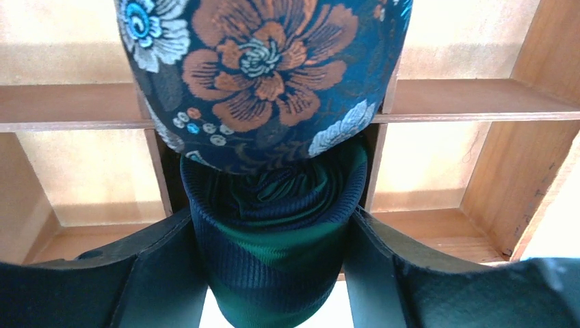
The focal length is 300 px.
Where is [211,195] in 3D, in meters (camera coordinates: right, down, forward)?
(-0.025, 0.009, 0.095)

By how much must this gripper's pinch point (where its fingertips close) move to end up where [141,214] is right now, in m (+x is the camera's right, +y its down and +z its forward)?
(-0.083, 0.011, 0.027)

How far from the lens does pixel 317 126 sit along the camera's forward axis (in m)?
0.066

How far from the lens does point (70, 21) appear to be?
0.122 meters

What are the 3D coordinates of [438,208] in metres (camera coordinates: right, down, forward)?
(0.098, 0.027, 0.192)

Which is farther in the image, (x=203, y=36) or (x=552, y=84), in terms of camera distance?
(x=552, y=84)

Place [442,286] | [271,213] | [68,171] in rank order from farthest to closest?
[68,171] → [271,213] → [442,286]

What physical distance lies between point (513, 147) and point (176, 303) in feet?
0.559

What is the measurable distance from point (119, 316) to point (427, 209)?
7.09 inches

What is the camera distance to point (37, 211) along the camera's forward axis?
6.18 inches

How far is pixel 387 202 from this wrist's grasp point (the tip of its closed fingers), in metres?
0.077

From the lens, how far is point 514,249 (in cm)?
15.2

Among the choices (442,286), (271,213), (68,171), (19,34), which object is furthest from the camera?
(68,171)

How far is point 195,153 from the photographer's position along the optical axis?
0.070 m

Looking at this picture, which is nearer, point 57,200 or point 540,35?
point 540,35

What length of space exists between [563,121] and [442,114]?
6.1 cm

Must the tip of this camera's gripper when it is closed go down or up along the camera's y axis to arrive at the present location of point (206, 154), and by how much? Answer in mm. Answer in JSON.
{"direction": "up", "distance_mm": 20}

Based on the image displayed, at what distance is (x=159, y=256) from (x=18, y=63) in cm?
11.8

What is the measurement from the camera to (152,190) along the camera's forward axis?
16.9 centimetres

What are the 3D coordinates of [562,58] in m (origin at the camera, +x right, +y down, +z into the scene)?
(0.116, -0.046, 0.124)

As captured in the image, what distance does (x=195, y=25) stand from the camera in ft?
0.165

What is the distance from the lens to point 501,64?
146 millimetres

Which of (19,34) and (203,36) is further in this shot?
(19,34)

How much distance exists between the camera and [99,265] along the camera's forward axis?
0.060 m

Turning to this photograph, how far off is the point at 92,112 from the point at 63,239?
105mm

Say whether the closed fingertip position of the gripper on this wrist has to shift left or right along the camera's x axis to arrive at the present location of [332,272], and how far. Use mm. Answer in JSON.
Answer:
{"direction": "right", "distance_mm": 21}

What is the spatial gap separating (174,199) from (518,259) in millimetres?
176
